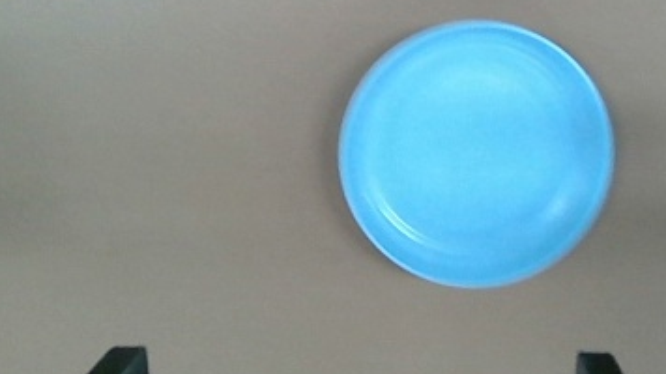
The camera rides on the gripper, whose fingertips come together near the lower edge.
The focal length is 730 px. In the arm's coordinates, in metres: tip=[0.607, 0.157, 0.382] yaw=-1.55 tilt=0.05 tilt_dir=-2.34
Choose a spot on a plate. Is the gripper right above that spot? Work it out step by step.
Plate: at (476, 154)
Spot straight below the gripper: (379, 109)
Gap right in the image ≈ 0.071 m
Gap up in the image ≈ -0.036 m
Image right, in the arm's axes = (cos(yaw), sin(yaw)) = (cos(-1.55), sin(-1.55)) = (0.021, -1.000)
Image up, in the arm's axes = (-sin(yaw), cos(yaw)) = (1.000, 0.021)
Move = gap right × image right + gap up × image up = 0.071 × (0.021, -1.000) + (-0.036) × (1.000, 0.021) = (-0.035, -0.072) m
New position = tip + move = (0.607, 0.157) + (-0.035, -0.072) = (0.572, 0.085) m
Distance to move = √((-0.035)² + (-0.072)²) = 0.080 m
Lined up (within 0.02 m)? 0.080 ≥ 0.02, so no
